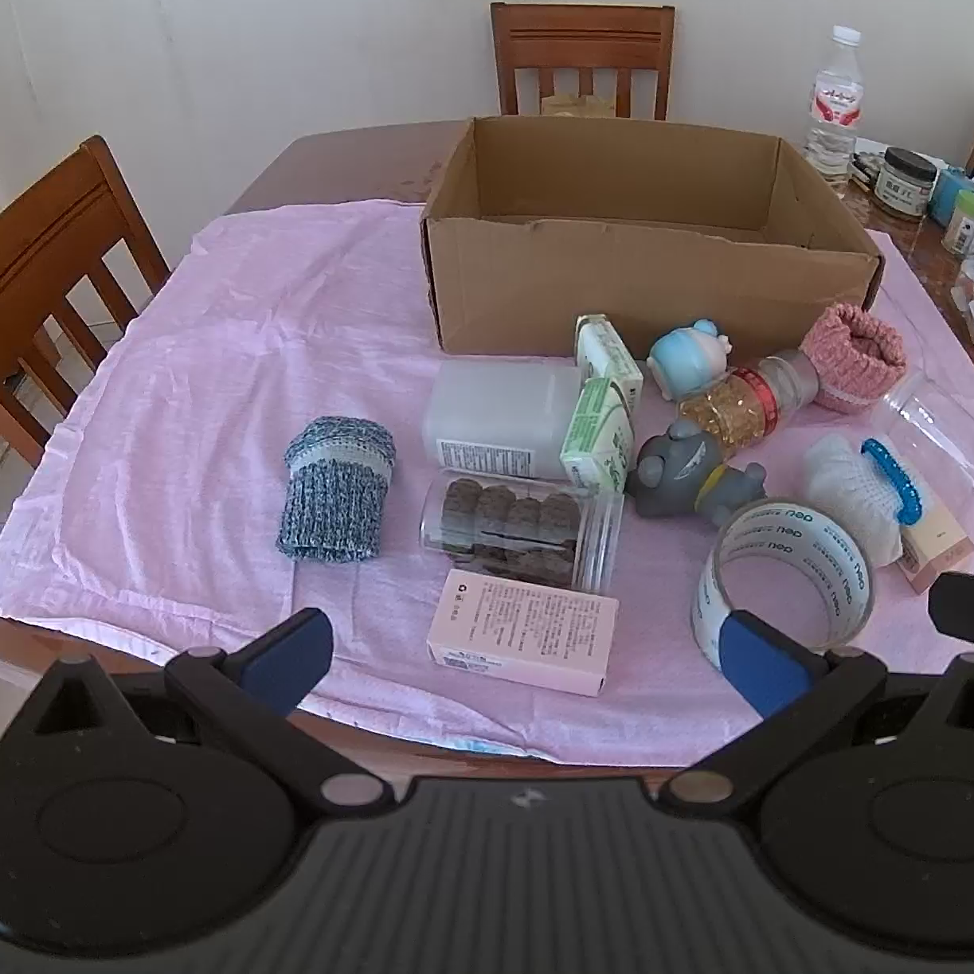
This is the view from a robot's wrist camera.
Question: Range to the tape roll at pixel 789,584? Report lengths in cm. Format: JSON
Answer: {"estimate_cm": 28.7}

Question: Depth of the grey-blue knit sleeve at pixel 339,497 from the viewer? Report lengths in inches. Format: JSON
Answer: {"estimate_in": 11.3}

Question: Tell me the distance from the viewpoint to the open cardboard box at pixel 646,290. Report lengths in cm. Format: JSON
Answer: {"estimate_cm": 34.1}

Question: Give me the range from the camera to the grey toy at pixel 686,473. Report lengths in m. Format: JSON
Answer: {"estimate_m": 0.288}

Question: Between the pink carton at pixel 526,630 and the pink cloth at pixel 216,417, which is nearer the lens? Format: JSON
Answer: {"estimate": "pink carton"}

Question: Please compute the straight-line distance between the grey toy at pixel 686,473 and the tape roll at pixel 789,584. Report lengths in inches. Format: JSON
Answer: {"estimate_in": 3.3}

